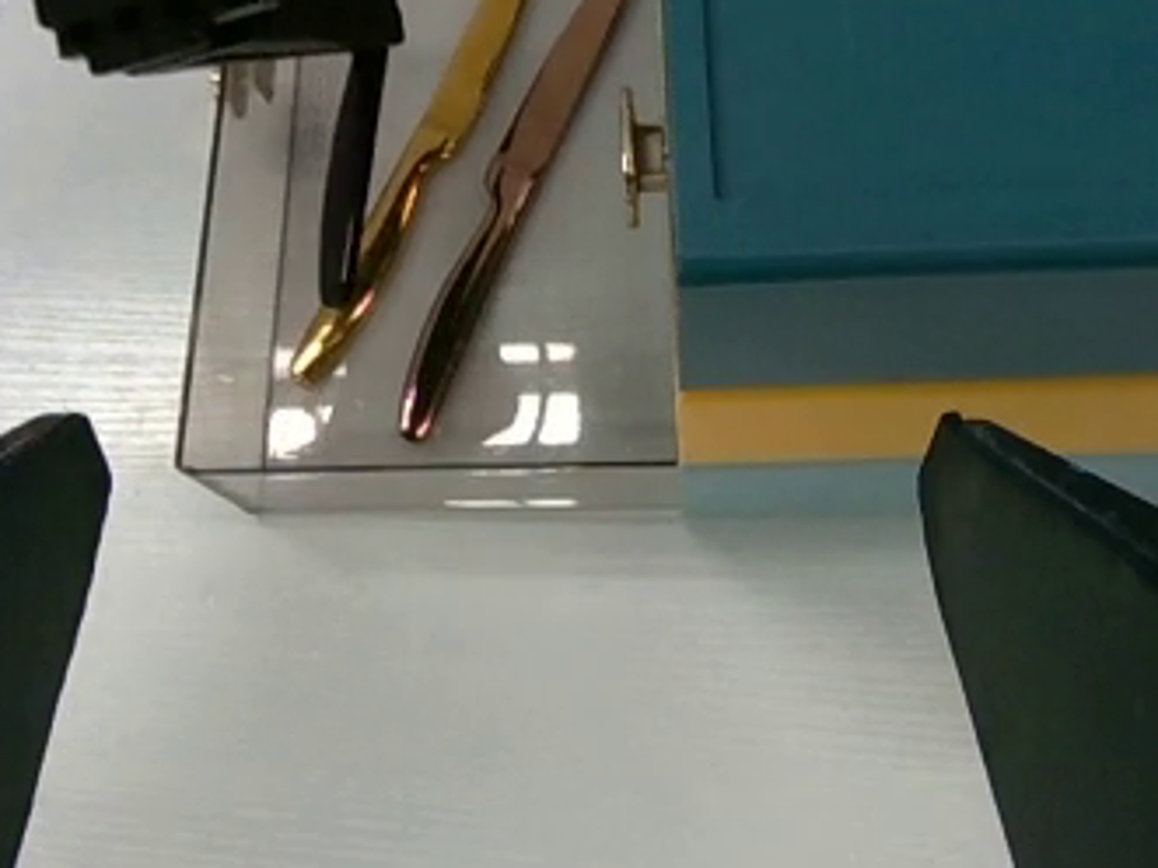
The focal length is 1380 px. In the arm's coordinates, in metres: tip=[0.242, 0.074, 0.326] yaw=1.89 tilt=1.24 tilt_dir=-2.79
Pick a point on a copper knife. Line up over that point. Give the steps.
Copper knife: at (533, 169)
Where the gripper would land: (617, 691)
Offset right in the image ≈ -0.025 m
Offset up in the image ≈ 0.188 m
Image right, in the arm's axes = (cos(yaw), sin(yaw)) = (cos(1.89), sin(1.89)) = (-0.314, 0.949)
Image up, in the arm's axes = (-sin(yaw), cos(yaw)) = (-0.949, -0.314)
Move = offset right · image right + offset up · image up = -0.025 · (-0.314, 0.949) + 0.188 · (-0.949, -0.314) = (-0.171, -0.083) m
Target = tip + move = (0.242, 0.074) + (-0.171, -0.083) = (0.071, -0.009) m
Length of the move = √((-0.171)² + (-0.083)²) = 0.190 m
Lined up already (within 0.02 m)? 0.190 ≥ 0.02, so no
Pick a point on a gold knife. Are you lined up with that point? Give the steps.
Gold knife: at (439, 134)
Where the gripper would land: (617, 691)
Offset right in the image ≈ -0.062 m
Offset up in the image ≈ 0.206 m
Image right, in the arm's axes = (cos(yaw), sin(yaw)) = (cos(1.89), sin(1.89)) = (-0.314, 0.949)
Image up, in the arm's axes = (-sin(yaw), cos(yaw)) = (-0.949, -0.314)
Move = offset right · image right + offset up · image up = -0.062 · (-0.314, 0.949) + 0.206 · (-0.949, -0.314) = (-0.176, -0.124) m
Target = tip + move = (0.242, 0.074) + (-0.176, -0.124) = (0.066, -0.050) m
Length of the move = √((-0.176)² + (-0.124)²) = 0.215 m
Lined up (within 0.02 m)? 0.215 ≥ 0.02, so no
